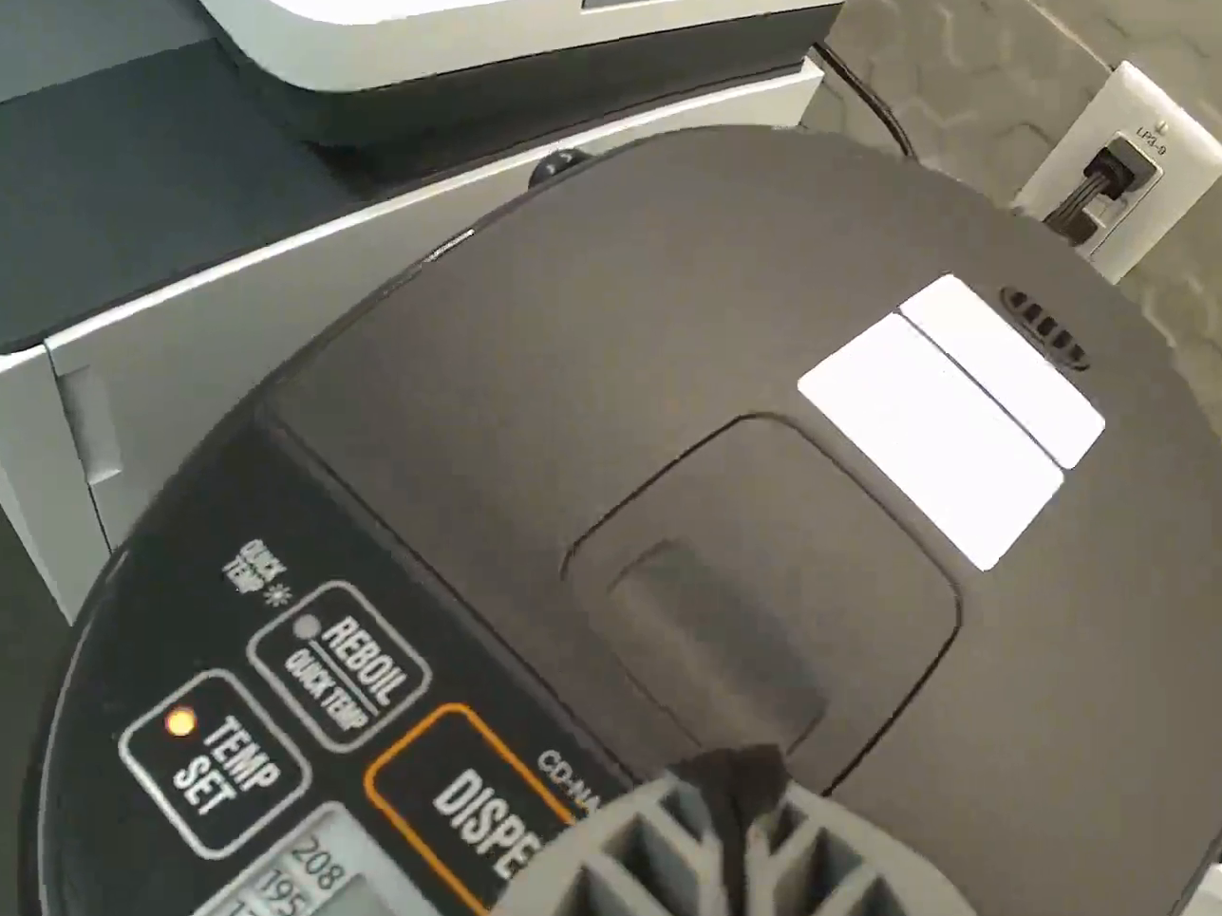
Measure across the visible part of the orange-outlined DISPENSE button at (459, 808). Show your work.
Real size ≈ 1.8 cm
Endpoints: (416, 851), (514, 755)
Apparent size = √((514 − 416)² + (851 − 755)²) = 137 px
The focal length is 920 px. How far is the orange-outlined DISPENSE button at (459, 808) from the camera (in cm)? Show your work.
Depth = focal length × real size / apparent size = 920 × 1.8 / 137 = 12.1 cm
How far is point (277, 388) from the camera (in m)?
0.151
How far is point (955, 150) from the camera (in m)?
0.523
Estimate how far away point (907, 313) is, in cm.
20.6
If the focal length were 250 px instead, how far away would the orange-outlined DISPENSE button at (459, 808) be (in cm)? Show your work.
Depth = focal length × real size / apparent size = 250 × 1.8 / 137 = 3.3 cm
